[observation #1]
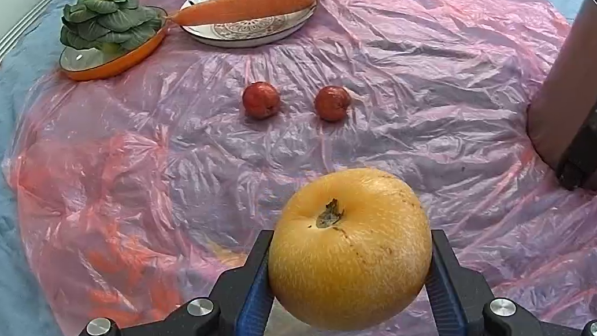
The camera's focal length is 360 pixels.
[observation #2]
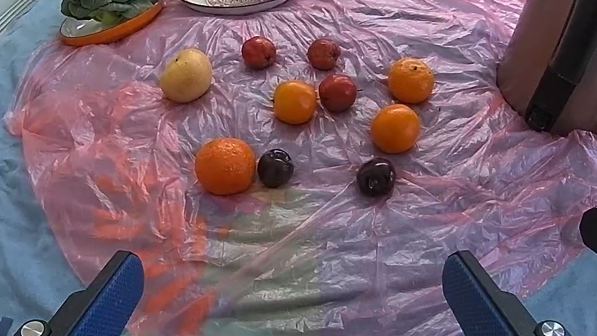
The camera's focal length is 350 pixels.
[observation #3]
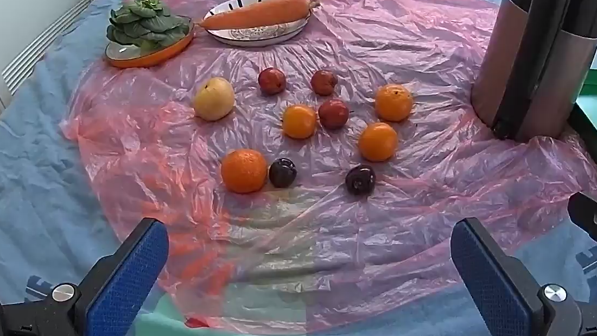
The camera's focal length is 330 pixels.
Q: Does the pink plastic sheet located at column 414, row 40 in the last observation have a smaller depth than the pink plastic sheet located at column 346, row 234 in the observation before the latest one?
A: Nope.
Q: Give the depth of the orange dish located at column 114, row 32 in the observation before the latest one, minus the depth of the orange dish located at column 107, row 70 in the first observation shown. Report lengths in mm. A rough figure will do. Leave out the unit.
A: 56
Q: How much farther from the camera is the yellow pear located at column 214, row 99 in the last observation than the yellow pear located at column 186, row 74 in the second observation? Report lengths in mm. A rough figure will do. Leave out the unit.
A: 68
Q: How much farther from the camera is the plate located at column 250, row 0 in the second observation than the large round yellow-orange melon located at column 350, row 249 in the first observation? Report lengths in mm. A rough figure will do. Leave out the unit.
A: 362
